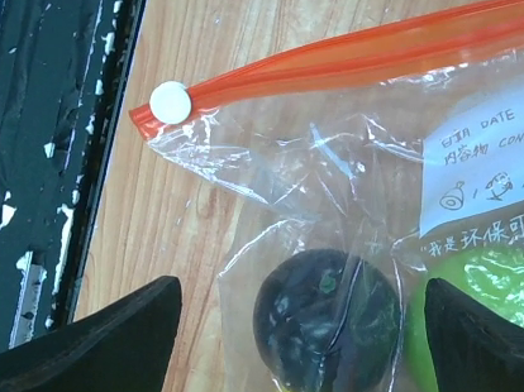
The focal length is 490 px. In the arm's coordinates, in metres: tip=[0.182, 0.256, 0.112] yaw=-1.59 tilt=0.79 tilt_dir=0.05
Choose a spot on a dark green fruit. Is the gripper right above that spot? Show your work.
Dark green fruit: at (327, 318)
Where the gripper would land: (313, 264)
Offset right in the picture ≈ 0.006 m
Offset up in the picture ≈ -0.020 m
Picture right, in the arm's axes = (cos(yaw), sin(yaw)) = (cos(-1.59), sin(-1.59)) = (-0.019, -1.000)
Picture up, in the arm's axes = (-sin(yaw), cos(yaw)) = (1.000, -0.019)
Move = offset right × picture right + offset up × picture up = 0.006 × (-0.019, -1.000) + (-0.020) × (1.000, -0.019) = (-0.020, -0.006) m
Target = tip + move = (0.182, 0.256) + (-0.020, -0.006) = (0.162, 0.250) m
Length of the move = √((-0.020)² + (-0.006)²) = 0.021 m
Lined up (within 0.02 m)? 0.021 ≥ 0.02, so no
